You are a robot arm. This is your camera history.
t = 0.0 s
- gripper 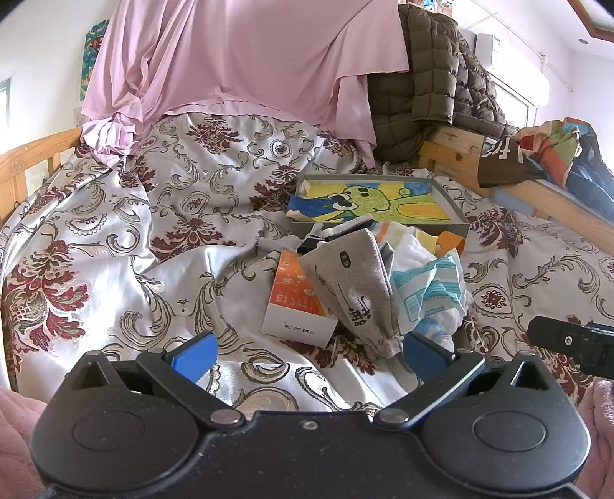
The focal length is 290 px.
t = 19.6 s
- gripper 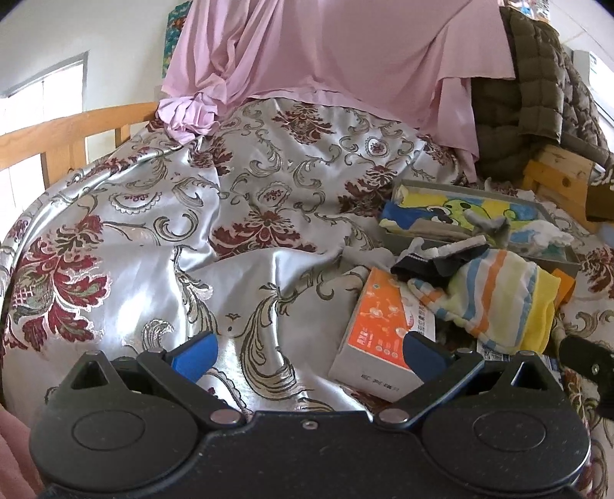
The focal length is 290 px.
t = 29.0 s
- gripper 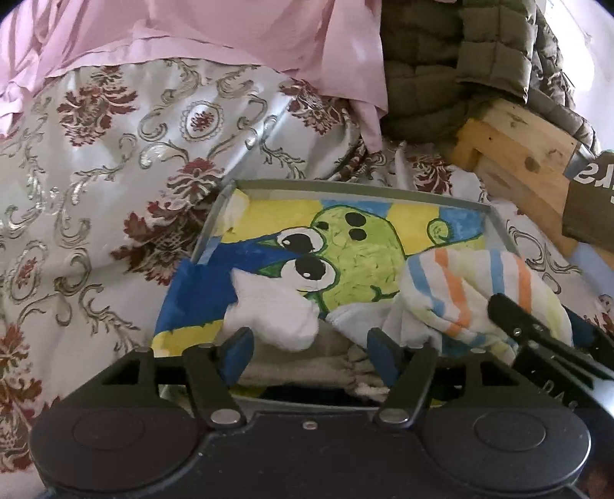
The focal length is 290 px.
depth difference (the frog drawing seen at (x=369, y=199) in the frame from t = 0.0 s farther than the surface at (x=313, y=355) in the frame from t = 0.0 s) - 36.3 cm
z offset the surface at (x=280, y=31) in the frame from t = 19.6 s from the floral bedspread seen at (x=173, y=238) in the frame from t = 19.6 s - 49.8 cm
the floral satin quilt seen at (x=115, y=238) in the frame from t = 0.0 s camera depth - 34.8 cm
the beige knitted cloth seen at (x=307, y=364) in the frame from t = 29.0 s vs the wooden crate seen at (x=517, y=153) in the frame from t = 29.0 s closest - the beige knitted cloth
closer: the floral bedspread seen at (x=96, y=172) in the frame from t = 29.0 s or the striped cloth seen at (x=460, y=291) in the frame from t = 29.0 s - the striped cloth
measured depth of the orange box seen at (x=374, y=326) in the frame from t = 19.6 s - 22.9 cm
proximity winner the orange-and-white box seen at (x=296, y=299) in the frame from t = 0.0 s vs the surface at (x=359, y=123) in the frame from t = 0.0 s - the orange-and-white box seen at (x=296, y=299) in the frame from t = 0.0 s
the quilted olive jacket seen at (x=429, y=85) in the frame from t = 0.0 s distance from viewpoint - 71.9 cm
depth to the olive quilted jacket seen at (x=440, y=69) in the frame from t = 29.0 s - 42.0 cm
